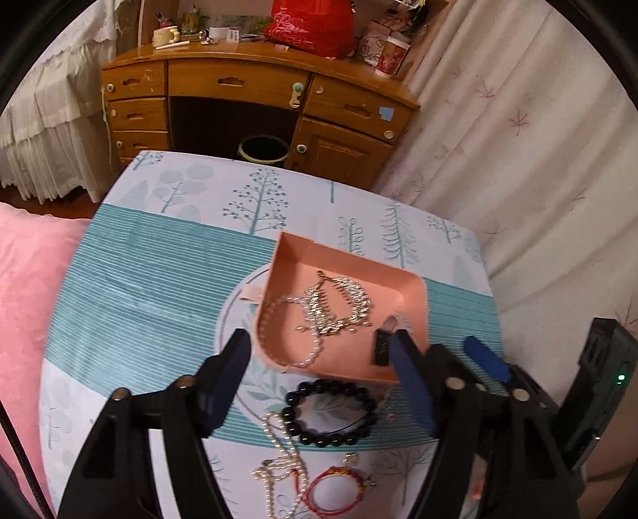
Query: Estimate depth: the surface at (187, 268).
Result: 24.7 centimeters.
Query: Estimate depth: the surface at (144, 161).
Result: 29.6 centimeters.
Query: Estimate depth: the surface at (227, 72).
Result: 53.5 centimeters.
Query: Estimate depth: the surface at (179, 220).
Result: 27.0 centimeters.
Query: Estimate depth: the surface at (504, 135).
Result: 33.0 centimeters.
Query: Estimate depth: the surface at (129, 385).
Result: 17.1 centimeters.
